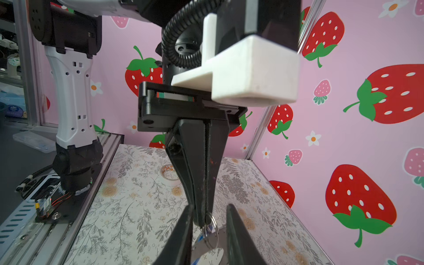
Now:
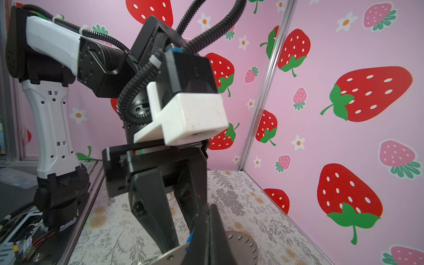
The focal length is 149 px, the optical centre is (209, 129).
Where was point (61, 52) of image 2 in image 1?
moved
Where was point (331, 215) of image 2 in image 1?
[337, 215]
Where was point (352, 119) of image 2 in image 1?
[380, 120]
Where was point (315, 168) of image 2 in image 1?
[327, 167]
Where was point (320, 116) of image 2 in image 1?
[343, 113]
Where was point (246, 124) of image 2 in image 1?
[259, 114]
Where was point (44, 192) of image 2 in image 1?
[63, 158]
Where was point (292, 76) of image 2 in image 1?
[316, 66]
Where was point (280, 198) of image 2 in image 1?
[285, 191]
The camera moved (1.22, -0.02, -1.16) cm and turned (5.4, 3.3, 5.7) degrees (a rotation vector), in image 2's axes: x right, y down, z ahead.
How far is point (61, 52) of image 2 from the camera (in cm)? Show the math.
Match in image 1: it moved, so can't triangulate
Depth ~ 22.5 cm
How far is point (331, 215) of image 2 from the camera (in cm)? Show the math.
Match in image 1: (337, 215)
Lens distortion: small, but non-square pixels can throw off triangulation
Depth ~ 51.7 cm
